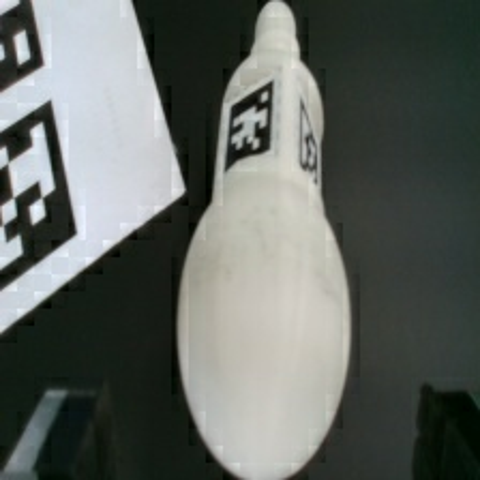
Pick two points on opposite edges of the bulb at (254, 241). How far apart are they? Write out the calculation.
True size ≈ 4.5 cm
Endpoints: (193, 241), (335, 241)
Apparent size = 335 - 193 = 142 px
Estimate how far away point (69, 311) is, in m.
0.152
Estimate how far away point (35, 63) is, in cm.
17.9
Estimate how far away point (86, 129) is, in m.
0.172
